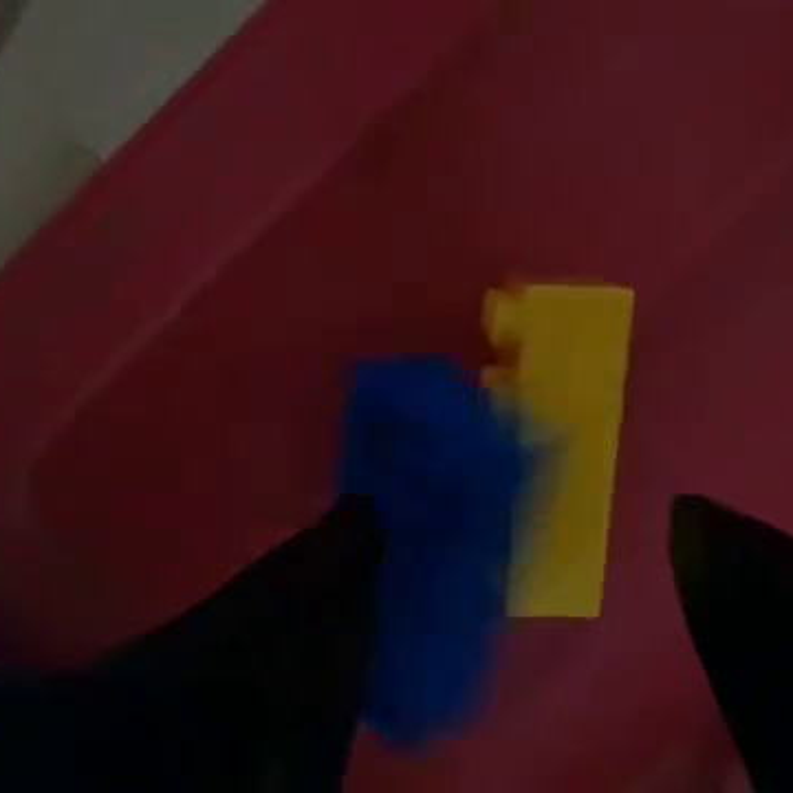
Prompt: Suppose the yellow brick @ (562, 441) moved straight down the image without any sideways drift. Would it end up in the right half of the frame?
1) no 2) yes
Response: 2

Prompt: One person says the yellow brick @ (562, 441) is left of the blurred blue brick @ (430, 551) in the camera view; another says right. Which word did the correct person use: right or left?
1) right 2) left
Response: 1

